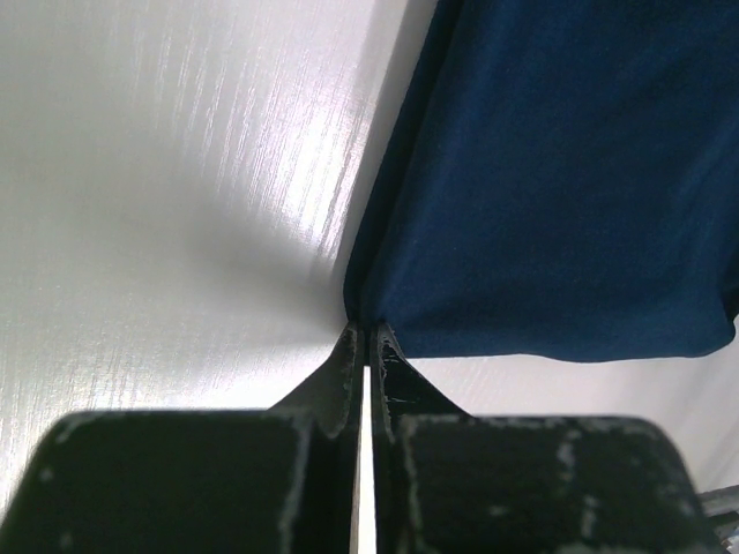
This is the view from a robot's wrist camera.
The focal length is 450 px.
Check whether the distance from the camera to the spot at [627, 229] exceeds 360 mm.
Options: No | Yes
No
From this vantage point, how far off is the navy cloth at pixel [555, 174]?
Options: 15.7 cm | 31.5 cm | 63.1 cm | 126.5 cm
15.7 cm
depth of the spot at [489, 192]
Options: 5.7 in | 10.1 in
5.7 in
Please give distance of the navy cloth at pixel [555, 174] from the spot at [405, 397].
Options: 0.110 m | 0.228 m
0.110 m
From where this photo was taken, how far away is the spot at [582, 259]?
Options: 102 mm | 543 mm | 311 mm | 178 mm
178 mm
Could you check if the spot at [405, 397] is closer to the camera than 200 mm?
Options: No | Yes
Yes
